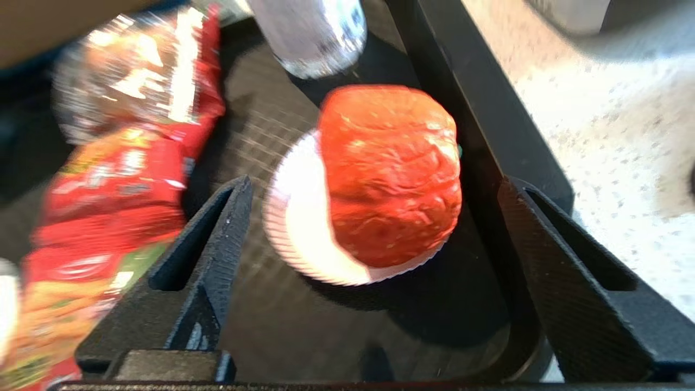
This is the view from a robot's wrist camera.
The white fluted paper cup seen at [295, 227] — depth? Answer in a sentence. Measured from the camera, the white fluted paper cup seen at [295, 227] is 18.7cm away.
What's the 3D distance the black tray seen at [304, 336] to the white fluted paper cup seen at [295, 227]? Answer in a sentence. The actual distance between the black tray seen at [304, 336] and the white fluted paper cup seen at [295, 227] is close to 5.5cm.
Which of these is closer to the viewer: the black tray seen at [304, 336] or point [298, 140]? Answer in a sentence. Between point [298, 140] and the black tray seen at [304, 336], the nearer to the camera turns out to be the black tray seen at [304, 336].
